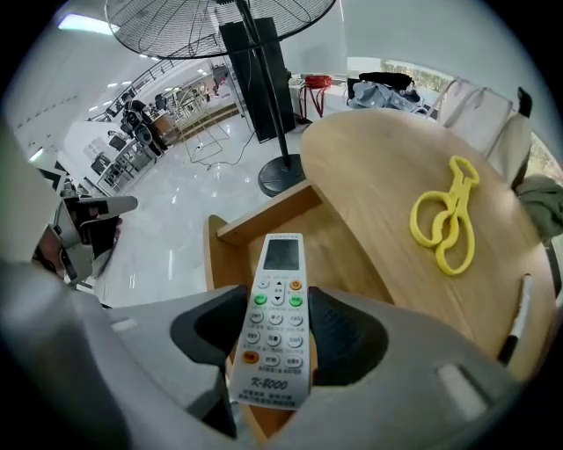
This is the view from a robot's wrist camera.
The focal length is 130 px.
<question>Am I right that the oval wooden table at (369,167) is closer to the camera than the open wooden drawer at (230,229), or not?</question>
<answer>yes</answer>
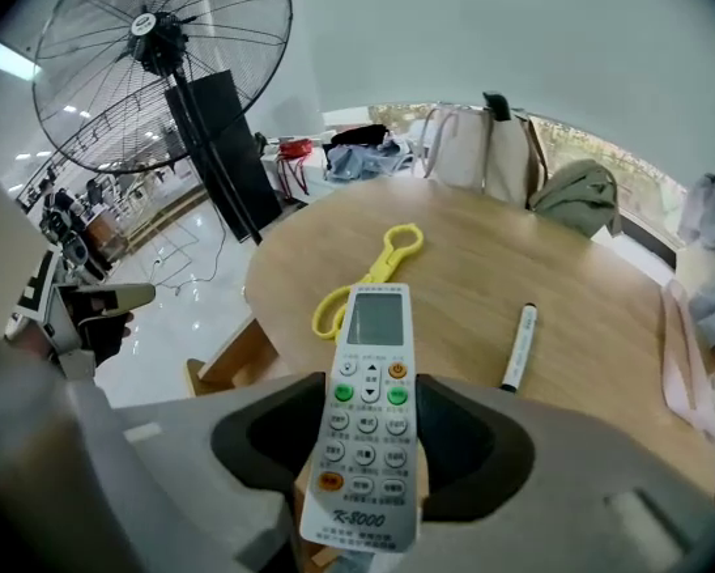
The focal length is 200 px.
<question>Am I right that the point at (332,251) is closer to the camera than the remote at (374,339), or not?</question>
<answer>no</answer>
